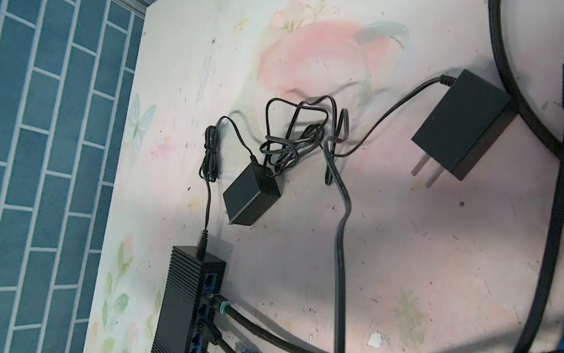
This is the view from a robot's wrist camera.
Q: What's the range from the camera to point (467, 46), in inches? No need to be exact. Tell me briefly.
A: Along the camera's viewing axis, point (467, 46) is 8 inches out.
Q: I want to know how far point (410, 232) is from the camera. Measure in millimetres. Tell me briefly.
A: From the lens, point (410, 232) is about 200 millimetres away.
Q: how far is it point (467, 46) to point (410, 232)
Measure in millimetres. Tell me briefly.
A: The Euclidean distance from point (467, 46) to point (410, 232) measures 124 millimetres.
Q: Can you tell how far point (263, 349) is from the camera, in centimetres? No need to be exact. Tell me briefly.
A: The z-distance from the camera to point (263, 349) is 28 centimetres.
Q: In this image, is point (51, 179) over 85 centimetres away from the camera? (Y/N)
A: N.
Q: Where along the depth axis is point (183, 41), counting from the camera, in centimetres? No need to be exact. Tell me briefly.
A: From the viewpoint of this photo, point (183, 41) is 53 centimetres away.
